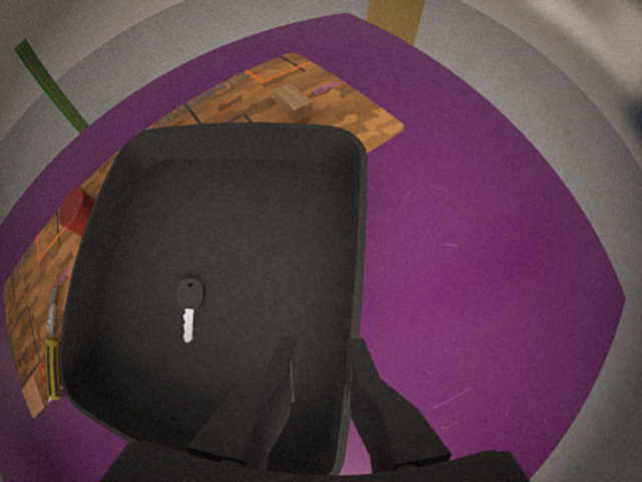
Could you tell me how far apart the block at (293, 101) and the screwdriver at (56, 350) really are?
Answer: approx. 384mm
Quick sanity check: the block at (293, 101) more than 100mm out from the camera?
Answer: yes
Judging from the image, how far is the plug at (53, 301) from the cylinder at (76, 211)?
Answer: approx. 112mm
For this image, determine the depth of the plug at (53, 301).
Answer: approx. 169mm
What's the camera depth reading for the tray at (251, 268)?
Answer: approx. 195mm
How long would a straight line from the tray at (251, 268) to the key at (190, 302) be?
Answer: approx. 58mm
